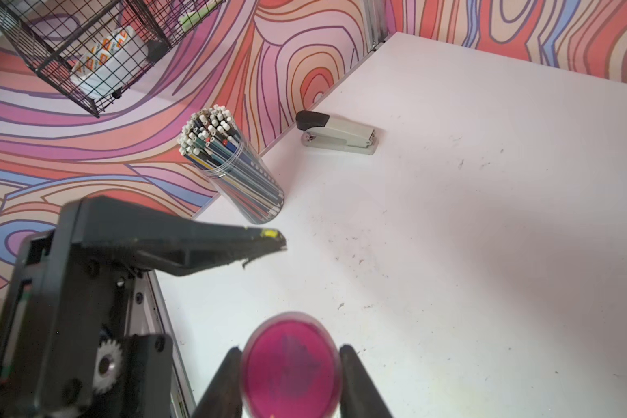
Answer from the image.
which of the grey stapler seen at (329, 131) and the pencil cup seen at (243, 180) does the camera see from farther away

The grey stapler.

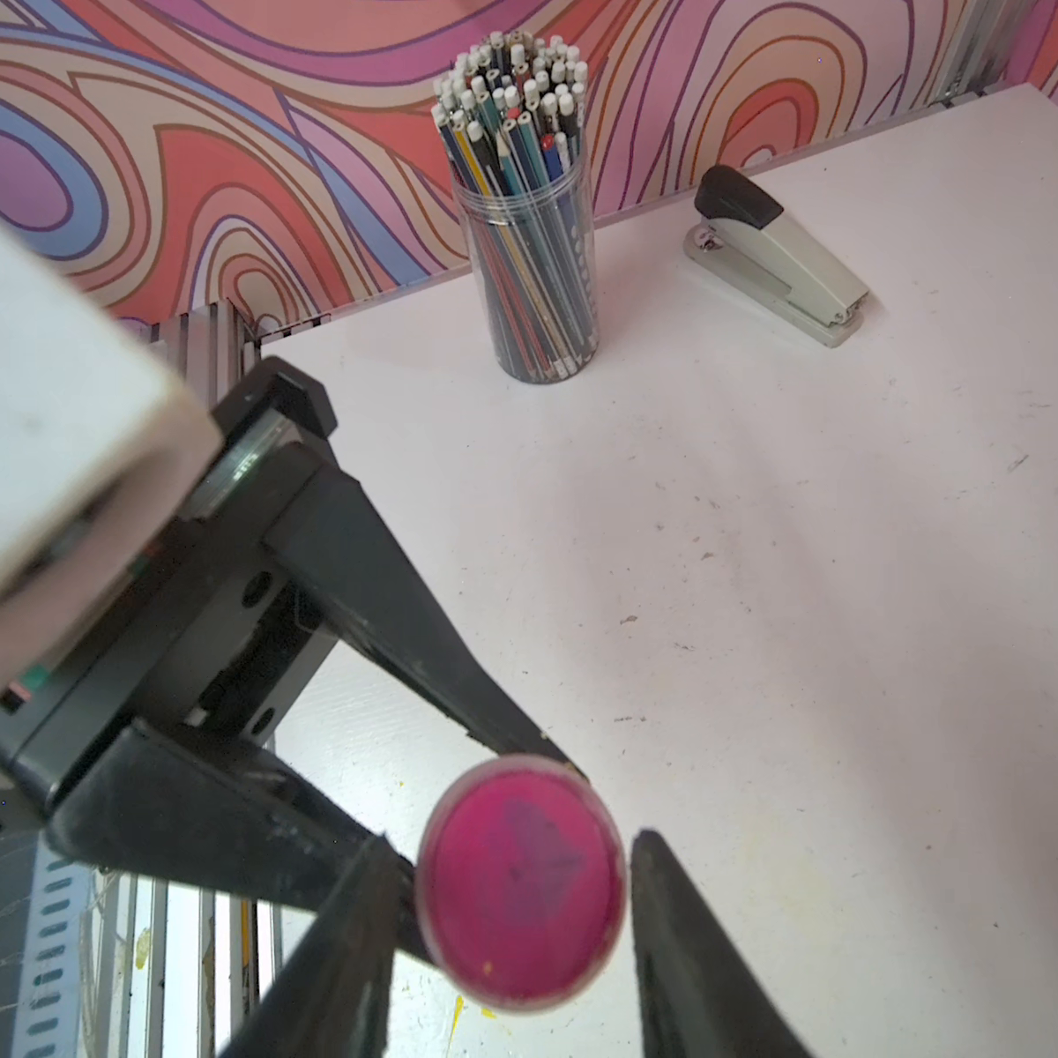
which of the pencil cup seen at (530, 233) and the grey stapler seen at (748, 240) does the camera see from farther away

The grey stapler.

